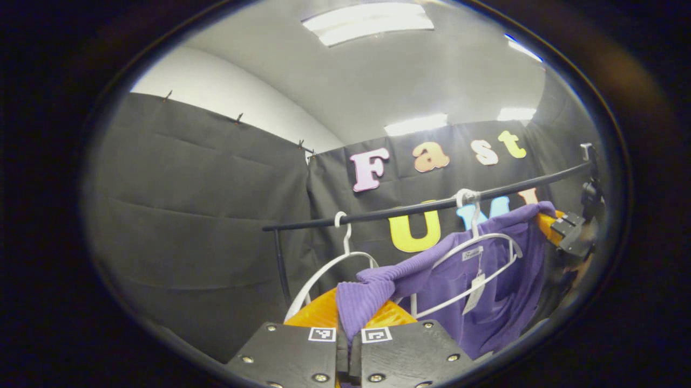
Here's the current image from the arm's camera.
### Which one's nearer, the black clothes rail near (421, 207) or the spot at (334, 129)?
The black clothes rail near (421, 207)

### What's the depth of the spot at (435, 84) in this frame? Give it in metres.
1.55 metres

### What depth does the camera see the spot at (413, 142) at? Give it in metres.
1.09 metres

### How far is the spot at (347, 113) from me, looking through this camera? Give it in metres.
2.25 metres

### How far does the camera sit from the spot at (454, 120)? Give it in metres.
2.25 metres

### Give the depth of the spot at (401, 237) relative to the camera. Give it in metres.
0.92 metres

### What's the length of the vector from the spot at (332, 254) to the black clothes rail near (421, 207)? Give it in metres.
0.89 metres

